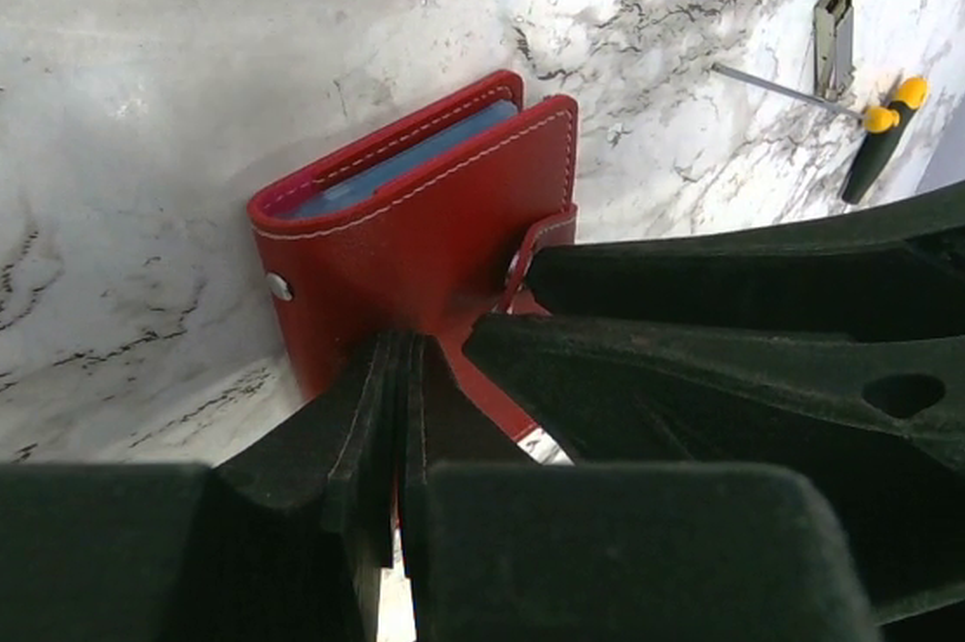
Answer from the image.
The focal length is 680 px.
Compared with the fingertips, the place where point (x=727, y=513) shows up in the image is lower.
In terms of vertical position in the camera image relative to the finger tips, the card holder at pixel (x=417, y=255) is further up.
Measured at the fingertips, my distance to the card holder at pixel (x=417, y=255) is 0.9 inches.
